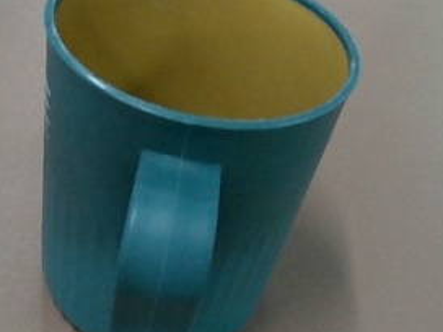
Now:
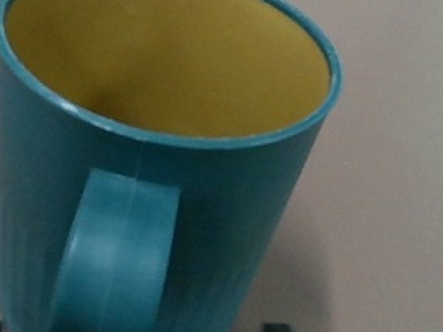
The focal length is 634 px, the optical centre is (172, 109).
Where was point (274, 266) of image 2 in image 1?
[297, 241]
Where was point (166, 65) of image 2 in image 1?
[194, 56]
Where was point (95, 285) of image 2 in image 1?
[153, 251]
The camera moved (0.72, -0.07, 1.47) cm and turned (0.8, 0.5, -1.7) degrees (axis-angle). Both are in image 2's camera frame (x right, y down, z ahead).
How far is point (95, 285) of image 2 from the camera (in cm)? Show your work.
In image 1: (153, 251)
Lens distortion: small
Corrected for the turn = (153, 251) rotated by (-0.8, -0.5, 1.7) degrees = (143, 260)
Shift in x = 143 − 95 = 48 px
Pixels from centre = 143 − 172 = -29 px
Depth = (focal length × move right − pixels from centre × move ahead) / shift = (634 × 0.72 − (-29) × 1.47) / 48 = (456.48 − (-42.63)) / 48 = 499.11 / 48 = 10.4 cm
